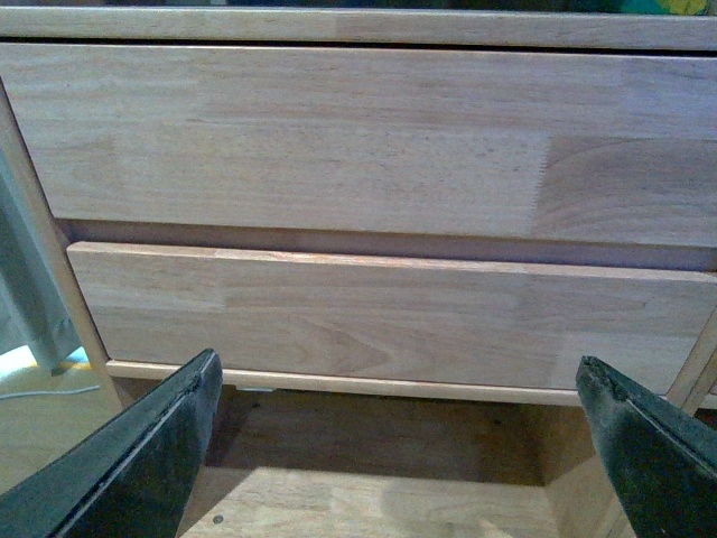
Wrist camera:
**What's the camera's distance to the drawer fronts @ column 337, row 147?
[A] 17 cm [B] 32 cm**
[B]

**What's the camera's distance to the surface at column 685, row 436?
[A] 19 cm [B] 7 cm [C] 12 cm**
[B]

**What's the camera's distance to the surface at column 413, row 294?
[A] 38 cm [B] 153 cm [C] 76 cm**
[A]

